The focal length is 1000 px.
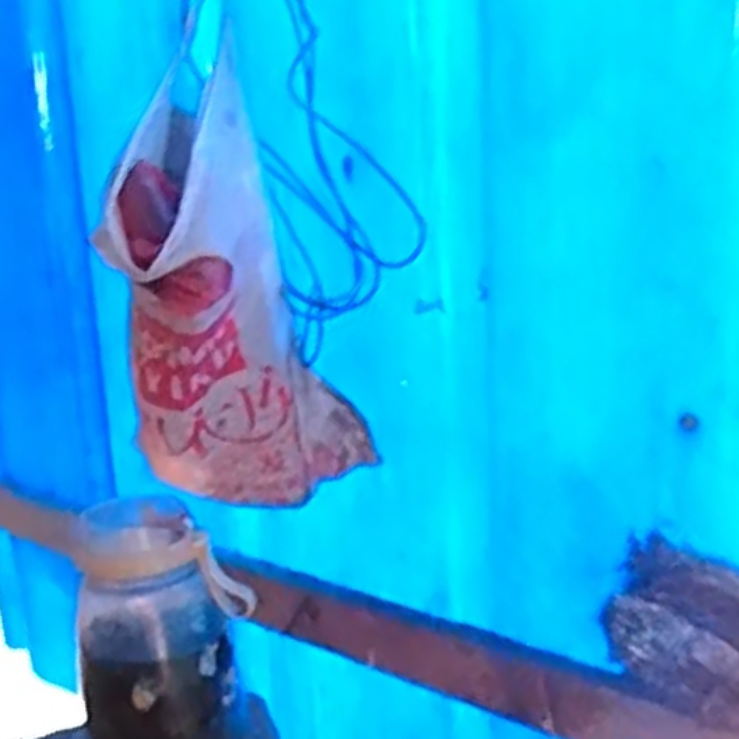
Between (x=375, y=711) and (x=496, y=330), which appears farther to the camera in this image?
(x=375, y=711)

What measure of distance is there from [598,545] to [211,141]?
0.373m

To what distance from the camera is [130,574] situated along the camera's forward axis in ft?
2.268

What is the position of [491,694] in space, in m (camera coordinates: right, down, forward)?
(0.083, 0.225, 0.708)

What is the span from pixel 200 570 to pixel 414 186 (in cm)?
31.3

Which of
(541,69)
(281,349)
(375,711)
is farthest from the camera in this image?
(375,711)

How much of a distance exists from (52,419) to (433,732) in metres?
0.508

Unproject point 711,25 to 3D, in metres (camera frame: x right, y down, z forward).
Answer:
(0.188, -0.191, 0.584)

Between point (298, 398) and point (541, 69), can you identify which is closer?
point (541, 69)

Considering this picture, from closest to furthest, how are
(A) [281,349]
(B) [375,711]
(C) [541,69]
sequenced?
(C) [541,69] < (A) [281,349] < (B) [375,711]

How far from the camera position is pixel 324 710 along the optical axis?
903 millimetres

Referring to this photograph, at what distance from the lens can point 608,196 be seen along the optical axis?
631 mm

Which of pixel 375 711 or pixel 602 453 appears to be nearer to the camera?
pixel 602 453

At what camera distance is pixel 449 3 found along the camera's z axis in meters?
0.669

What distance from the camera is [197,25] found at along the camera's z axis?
2.339ft

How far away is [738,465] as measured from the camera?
63.6 cm

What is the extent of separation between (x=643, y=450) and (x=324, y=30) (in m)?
0.354

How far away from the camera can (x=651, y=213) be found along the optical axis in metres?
0.618

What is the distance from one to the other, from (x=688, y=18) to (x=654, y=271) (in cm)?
14.3

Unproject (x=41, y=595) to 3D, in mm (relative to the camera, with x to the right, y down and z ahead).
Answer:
(-385, 266, 1142)

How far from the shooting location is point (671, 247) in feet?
2.022

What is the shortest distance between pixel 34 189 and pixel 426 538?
1.830 ft

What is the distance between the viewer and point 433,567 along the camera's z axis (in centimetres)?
79.7
